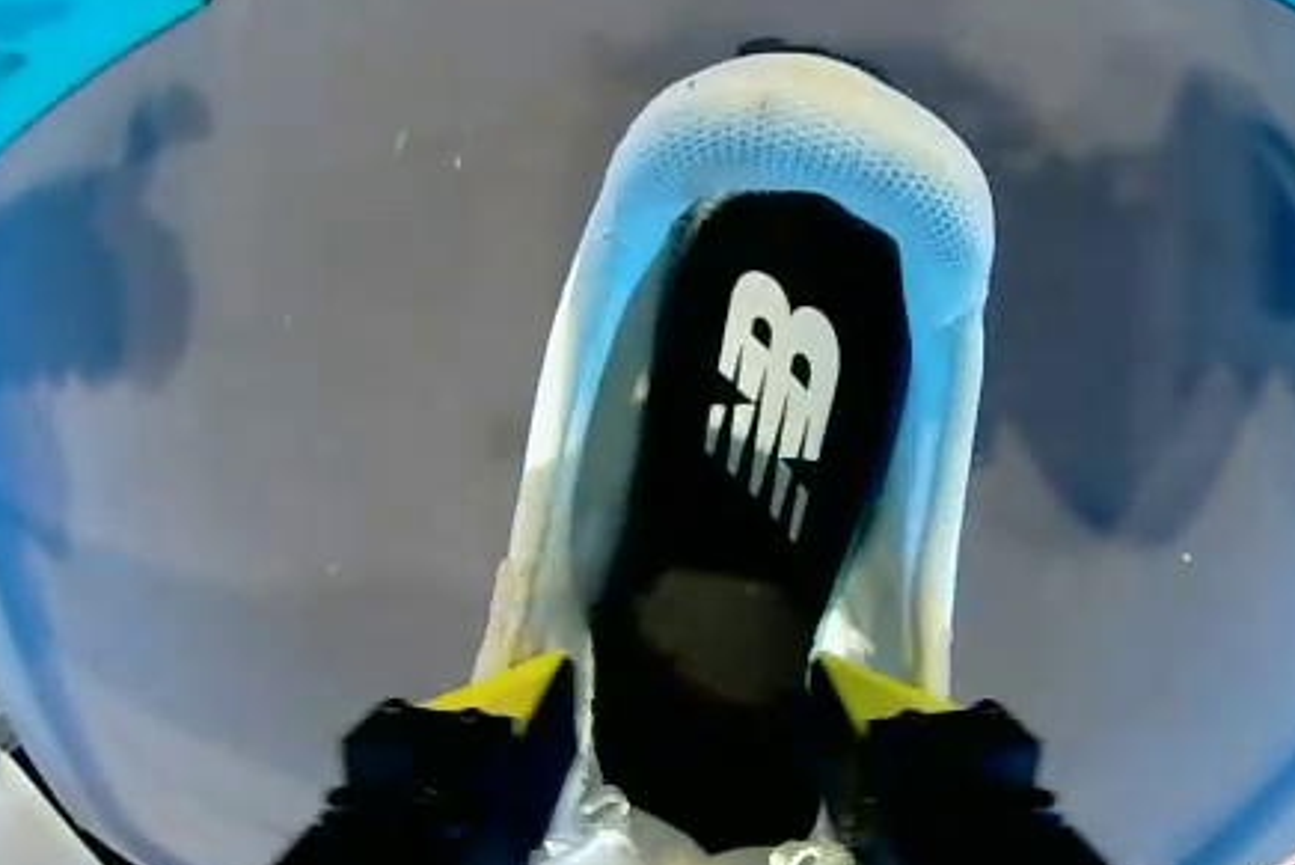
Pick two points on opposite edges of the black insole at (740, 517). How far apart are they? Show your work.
Physical size ≈ 5.3 cm
Opposite edges: (631, 494), (852, 541)
Size in pixels = √((852 - 631)² + (541 - 494)²) = 226 px
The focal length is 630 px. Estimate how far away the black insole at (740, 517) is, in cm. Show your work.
Depth = focal length × physical size / size in pixels = 630 × 5.3 / 226 = 14.8 cm
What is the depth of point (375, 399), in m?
0.186
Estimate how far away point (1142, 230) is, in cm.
16.2
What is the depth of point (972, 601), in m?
0.197
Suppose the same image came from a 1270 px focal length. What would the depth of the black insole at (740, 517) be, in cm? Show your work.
Depth = focal length × physical size / size in pixels = 1270 × 5.3 / 226 = 29.8 cm
